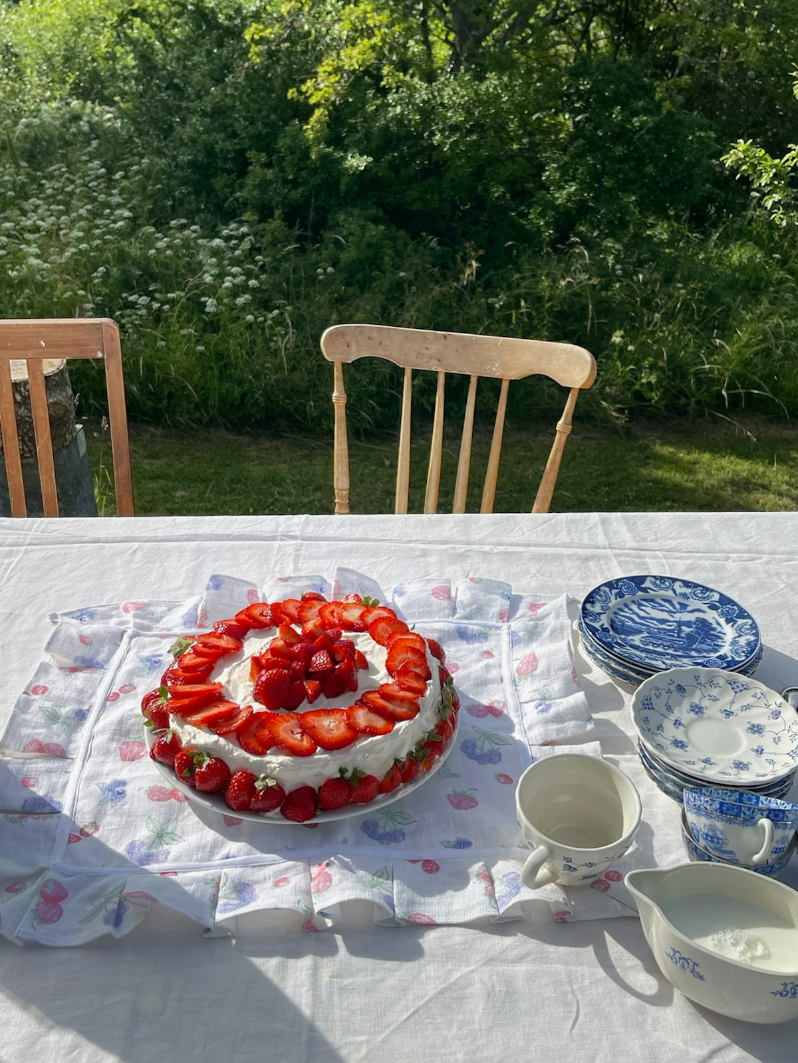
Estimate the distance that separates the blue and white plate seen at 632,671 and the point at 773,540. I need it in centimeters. approx. 37.2 centimeters
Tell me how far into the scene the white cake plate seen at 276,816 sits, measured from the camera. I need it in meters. approx. 1.185 meters
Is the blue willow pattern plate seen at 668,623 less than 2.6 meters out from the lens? yes
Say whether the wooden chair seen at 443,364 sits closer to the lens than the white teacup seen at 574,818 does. no
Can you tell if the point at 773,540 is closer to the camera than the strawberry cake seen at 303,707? no
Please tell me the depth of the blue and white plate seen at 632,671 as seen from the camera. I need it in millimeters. approx. 1377 millimeters
